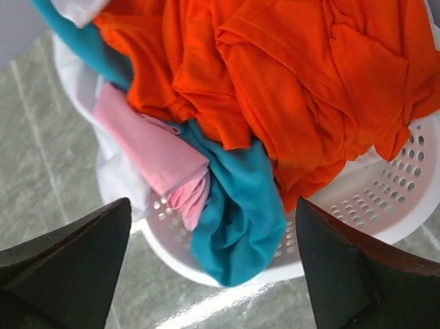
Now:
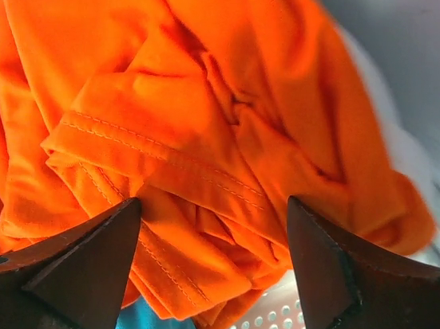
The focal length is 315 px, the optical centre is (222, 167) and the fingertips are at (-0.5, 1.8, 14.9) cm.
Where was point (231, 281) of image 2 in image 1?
[313, 143]
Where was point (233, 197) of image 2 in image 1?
[323, 84]
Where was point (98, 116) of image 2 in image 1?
[255, 16]
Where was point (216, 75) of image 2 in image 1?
[327, 4]
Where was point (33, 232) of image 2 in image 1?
[195, 85]
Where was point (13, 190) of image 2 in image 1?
[190, 57]
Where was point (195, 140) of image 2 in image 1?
[306, 45]
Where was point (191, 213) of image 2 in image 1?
[299, 87]
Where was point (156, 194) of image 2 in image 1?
[281, 68]
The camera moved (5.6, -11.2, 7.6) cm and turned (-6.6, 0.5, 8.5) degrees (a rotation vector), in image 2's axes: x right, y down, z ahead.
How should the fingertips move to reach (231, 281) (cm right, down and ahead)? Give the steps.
In image 1: (313, 143)
Lens distortion: small
With the camera's turn undone = (313, 143) rotated by (6.6, -0.5, -8.5) degrees = (304, 93)
Shift in y = 93 − 281 = -188 px
Pixels from centre = 93 − 167 = -74 px
Depth = (focal length × move down − pixels from centre × move ahead) ÷ shift = (315 × (-11.2) − (-74) × 7.6) ÷ (-188) = (-3528 − (-562.4)) ÷ (-188) = -2965.6 ÷ (-188) = 15.8 cm
Right of the camera = (x − centre x) × depth ÷ focal length = (231 − 222) × 15.8 ÷ 315 = 0.5 cm
Down from the camera = (y − centre y) × depth ÷ focal length = (281 − 167) × 15.8 ÷ 315 = 5.7 cm
From the fingertips = (right, down, depth) − fingertips = (0.5, 5.7, 15.8) − (-0.5, 1.8, 14.9) = (1.0, 3.9, 0.9) cm
Would closing now pinch that exact spot? no
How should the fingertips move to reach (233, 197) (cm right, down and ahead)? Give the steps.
In image 1: (323, 84)
Lens distortion: small
With the camera's turn undone = (323, 84) rotated by (6.6, -0.5, -8.5) degrees = (307, 30)
Shift in y = 30 − 197 = -167 px
Pixels from centre = 30 − 167 = -137 px
Depth = (focal length × move down − pixels from centre × move ahead) ÷ shift = (315 × (-11.2) − (-137) × 7.6) ÷ (-167) = (-3528 − (-1041.2)) ÷ (-167) = -2486.8 ÷ (-167) = 14.9 cm
Right of the camera = (x − centre x) × depth ÷ focal length = (233 − 222) × 14.9 ÷ 315 = 0.5 cm
Down from the camera = (y − centre y) × depth ÷ focal length = (197 − 167) × 14.9 ÷ 315 = 1.4 cm
From the fingertips = (right, down, depth) − fingertips = (0.5, 1.4, 14.9) − (-0.5, 1.8, 14.9) = (1.0, -0.4, 0.0) cm
Would closing now pinch that exact spot? yes
